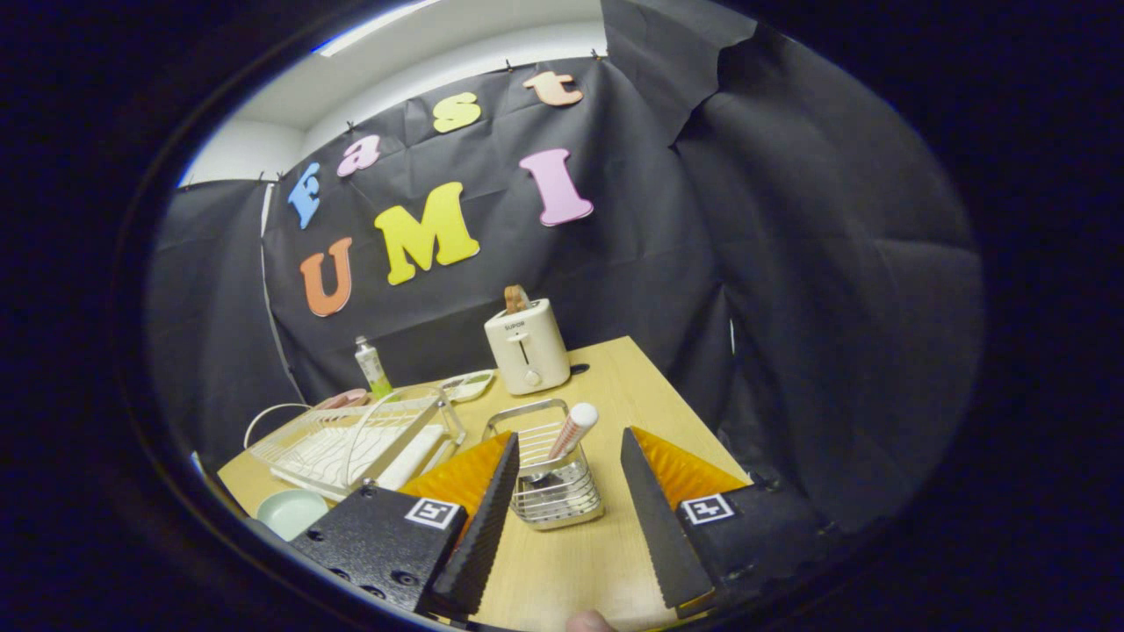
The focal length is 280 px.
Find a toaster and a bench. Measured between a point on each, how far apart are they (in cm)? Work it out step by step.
Toaster: pixel (527, 346), depth ≈ 47.8 cm
Bench: pixel (616, 385), depth ≈ 42.3 cm
Difference in the image plane ≈ 15.8 cm
Depth difference = 47.8 - 42.3 = 5.5 cm
Total distance = sqrt(difference in the image plane^2 + depth difference^2) = sqrt(15.8^2 + 5.5^2) = 16.7 cm
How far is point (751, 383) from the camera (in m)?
0.734
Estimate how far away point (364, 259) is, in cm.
76.4
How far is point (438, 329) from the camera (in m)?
0.812
